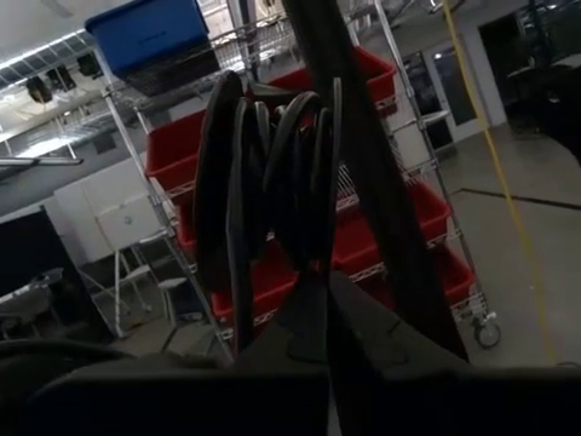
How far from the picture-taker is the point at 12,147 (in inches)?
179.48

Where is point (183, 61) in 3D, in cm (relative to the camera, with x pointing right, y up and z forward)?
(-44.2, 64.8, 162.6)

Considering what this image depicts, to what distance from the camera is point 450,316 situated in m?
0.356

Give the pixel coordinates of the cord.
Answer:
(269, 182)

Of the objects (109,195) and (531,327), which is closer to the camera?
(531,327)

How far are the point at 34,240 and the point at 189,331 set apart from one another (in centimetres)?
185.9

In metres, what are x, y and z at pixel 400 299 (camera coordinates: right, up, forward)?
(0.099, -0.074, 0.351)

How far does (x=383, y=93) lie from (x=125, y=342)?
139.45 inches

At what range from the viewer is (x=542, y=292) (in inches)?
76.13

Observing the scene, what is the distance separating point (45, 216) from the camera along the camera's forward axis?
4030 millimetres

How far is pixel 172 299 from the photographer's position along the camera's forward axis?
284.2 centimetres

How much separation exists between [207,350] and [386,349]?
3.107 metres

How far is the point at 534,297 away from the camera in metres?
1.928

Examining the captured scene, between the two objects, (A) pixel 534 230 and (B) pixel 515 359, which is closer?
(B) pixel 515 359

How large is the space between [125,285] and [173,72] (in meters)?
3.432

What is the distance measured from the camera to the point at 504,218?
9.898 feet

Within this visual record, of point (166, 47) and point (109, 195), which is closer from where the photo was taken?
point (166, 47)

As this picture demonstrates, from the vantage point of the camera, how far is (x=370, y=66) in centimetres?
158.2
